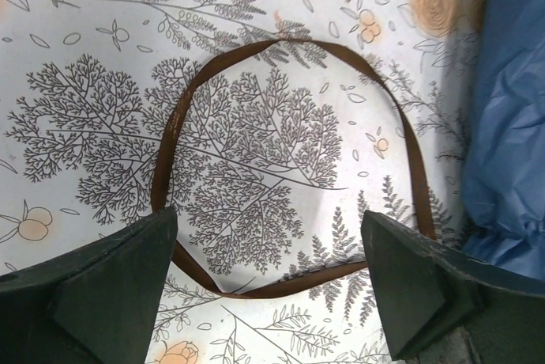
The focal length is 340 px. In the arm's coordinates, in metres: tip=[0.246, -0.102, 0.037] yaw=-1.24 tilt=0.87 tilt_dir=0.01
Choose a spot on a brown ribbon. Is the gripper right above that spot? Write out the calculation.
Brown ribbon: at (280, 289)
Going straight down, the gripper lands at: (250, 210)
Offset right in the image ≈ 0.017 m
Offset up in the image ≈ -0.045 m
Image right, in the arm's axes = (cos(yaw), sin(yaw)) = (cos(-1.24), sin(-1.24)) = (0.325, -0.946)
Image up, in the arm's axes = (-sin(yaw), cos(yaw)) = (0.946, 0.325)
Move = offset right × image right + offset up × image up = 0.017 × (0.325, -0.946) + (-0.045) × (0.946, 0.325) = (-0.037, -0.031) m
Target = tip + move = (0.246, -0.102) + (-0.037, -0.031) = (0.209, -0.133) m
Length of the move = √((-0.037)² + (-0.031)²) = 0.048 m
Lined up (within 0.02 m)? 0.048 ≥ 0.02, so no
